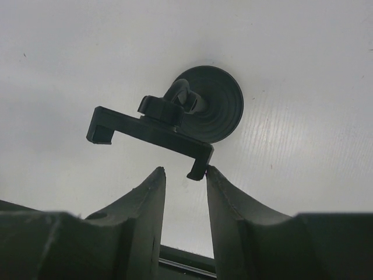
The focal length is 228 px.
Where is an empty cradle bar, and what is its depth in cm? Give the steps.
Pixel: (146, 130)
Edges: (91, 119), (208, 161)
Apparent size = √((208 - 91)² + (161 - 119)²) = 124 px
Physical size ≈ 7.7 cm
Distance from the camera = focal length × physical size / apparent size = 228 × 7.7 / 124 = 14.2 cm
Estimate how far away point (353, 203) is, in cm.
31.6
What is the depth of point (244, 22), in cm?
31.1
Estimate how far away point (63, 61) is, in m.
0.37
